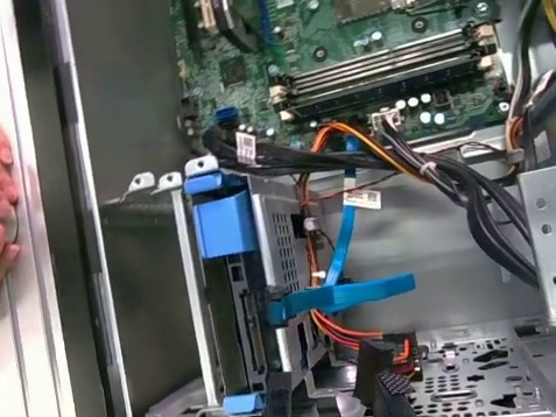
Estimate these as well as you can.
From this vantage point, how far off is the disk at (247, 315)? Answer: approximately 22.3 cm
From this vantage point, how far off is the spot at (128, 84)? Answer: approximately 30.8 cm
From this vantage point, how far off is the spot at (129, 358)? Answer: approximately 25.8 cm
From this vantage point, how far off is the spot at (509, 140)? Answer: approximately 29.2 cm
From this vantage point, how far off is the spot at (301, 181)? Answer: approximately 30.3 cm
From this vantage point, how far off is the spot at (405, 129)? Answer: approximately 33.5 cm
